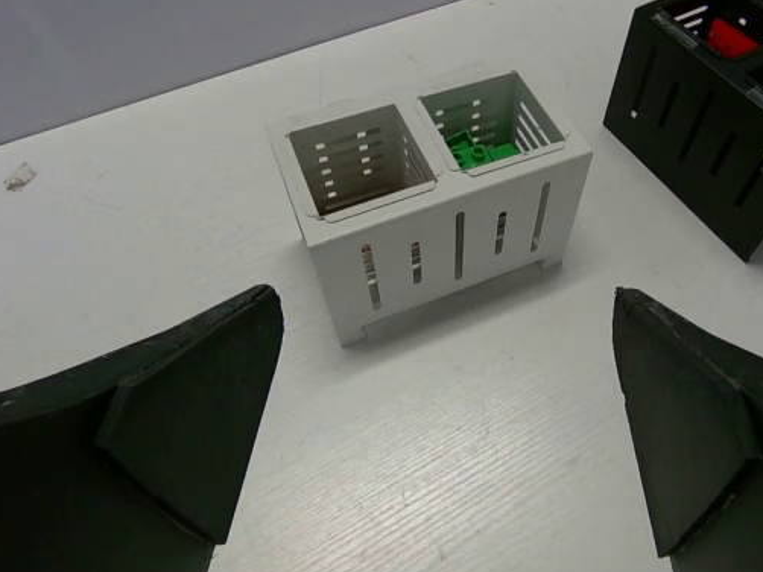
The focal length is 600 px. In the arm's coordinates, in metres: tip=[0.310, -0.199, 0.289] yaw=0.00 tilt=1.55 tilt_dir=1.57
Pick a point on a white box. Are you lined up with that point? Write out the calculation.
White box: pixel (405, 228)
Where the gripper would land, going straight down: (437, 536)
Offset right in the image ≈ -0.025 m
Offset up in the image ≈ 0.146 m
Image right, in the arm's axes = (cos(yaw), sin(yaw)) = (cos(0.00), sin(0.00)) = (1.000, 0.000)
Image up, in the arm's axes = (-sin(yaw), cos(yaw)) = (0.000, 1.000)
Move = offset right × image right + offset up × image up = -0.025 × (1.000, 0.000) + 0.146 × (0.000, 1.000) = (-0.025, 0.146) m
Goal = tip + move = (0.310, -0.199) + (-0.025, 0.146) = (0.285, -0.053) m
Length of the move = √((-0.025)² + 0.146²) = 0.148 m
Lined up (within 0.02 m)? 0.148 ≥ 0.02, so no
